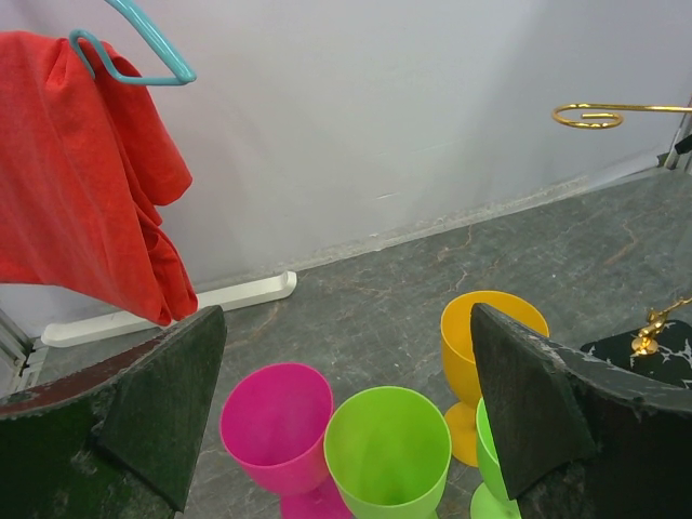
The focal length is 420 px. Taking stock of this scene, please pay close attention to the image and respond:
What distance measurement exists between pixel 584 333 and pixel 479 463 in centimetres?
30.8

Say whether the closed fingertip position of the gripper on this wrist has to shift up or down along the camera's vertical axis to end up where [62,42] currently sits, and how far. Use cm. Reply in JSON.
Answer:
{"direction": "up", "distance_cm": 15.3}

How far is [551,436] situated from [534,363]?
0.016 metres

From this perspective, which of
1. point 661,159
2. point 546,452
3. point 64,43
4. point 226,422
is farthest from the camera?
point 661,159

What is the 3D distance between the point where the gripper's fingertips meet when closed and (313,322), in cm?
44.6

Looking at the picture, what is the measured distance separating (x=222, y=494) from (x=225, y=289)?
11.31 inches

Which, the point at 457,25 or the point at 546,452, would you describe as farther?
the point at 457,25

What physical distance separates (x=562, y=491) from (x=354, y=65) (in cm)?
52.4

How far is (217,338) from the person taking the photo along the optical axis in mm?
140

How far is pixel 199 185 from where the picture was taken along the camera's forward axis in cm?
56.0

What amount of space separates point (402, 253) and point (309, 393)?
1.230 ft

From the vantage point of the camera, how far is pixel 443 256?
2.162ft

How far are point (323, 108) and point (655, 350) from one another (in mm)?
483

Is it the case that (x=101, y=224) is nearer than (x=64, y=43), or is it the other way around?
(x=64, y=43)

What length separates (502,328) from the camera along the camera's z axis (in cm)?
11.8

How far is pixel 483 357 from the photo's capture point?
133 millimetres

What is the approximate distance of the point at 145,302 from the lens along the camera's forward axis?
0.348m

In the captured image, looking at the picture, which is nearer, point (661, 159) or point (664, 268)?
point (664, 268)

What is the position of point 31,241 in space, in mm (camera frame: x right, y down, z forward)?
(-302, -16, 392)

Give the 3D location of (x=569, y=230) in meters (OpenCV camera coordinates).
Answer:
(0.346, -0.045, 0.671)

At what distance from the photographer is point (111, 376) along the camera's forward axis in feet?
0.281

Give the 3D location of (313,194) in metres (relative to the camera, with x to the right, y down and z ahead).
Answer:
(-0.057, -0.093, 0.610)

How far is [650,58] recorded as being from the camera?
650 millimetres

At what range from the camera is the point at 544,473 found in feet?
0.302

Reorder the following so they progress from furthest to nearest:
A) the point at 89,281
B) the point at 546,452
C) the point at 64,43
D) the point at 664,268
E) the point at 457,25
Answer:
the point at 664,268 > the point at 457,25 > the point at 89,281 > the point at 64,43 > the point at 546,452

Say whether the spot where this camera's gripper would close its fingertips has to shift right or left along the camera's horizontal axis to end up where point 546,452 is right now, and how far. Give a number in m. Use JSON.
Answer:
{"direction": "right", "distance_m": 0.045}

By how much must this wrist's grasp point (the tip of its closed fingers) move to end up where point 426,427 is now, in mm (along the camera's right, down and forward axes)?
(56, 102, 153)
